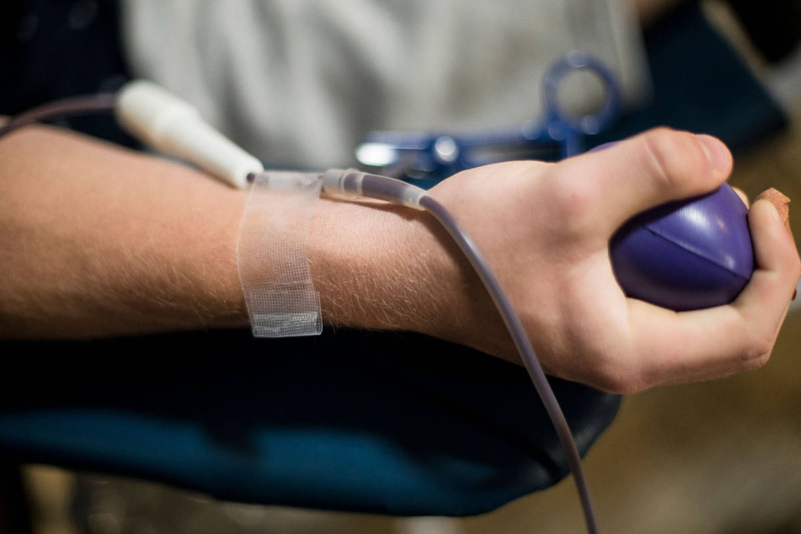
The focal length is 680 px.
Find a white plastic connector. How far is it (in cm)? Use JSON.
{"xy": [181, 131], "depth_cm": 29.7}
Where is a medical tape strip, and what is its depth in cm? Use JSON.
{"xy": [280, 255], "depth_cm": 24.5}
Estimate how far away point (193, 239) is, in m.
0.263
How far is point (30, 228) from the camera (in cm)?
27.3
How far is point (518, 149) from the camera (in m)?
0.406
